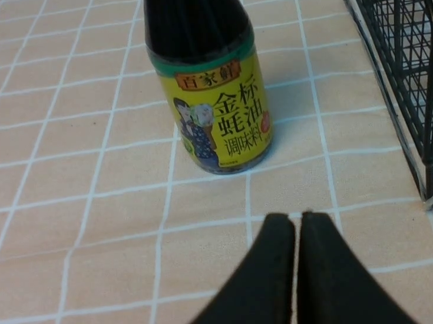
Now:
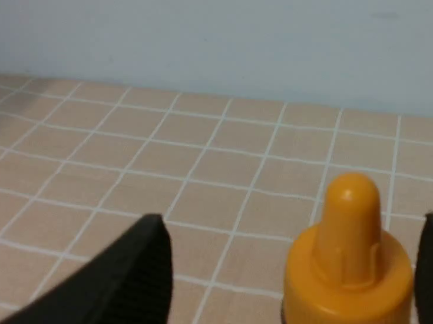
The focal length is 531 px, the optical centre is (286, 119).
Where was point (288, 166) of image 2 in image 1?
hidden
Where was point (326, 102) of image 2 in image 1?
out of view
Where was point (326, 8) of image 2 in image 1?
out of view
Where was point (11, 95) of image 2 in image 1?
out of view
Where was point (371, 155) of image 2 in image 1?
out of view
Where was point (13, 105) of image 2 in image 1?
out of view
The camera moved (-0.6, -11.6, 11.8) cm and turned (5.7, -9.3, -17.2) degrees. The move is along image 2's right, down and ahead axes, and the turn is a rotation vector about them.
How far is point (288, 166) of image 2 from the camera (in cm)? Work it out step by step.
Same point in image 1: hidden, so can't triangulate
Estimated depth ≈ 40.1 cm
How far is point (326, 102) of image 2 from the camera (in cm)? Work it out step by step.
Same point in image 1: out of view, so can't triangulate
Estimated depth ≈ 47.0 cm
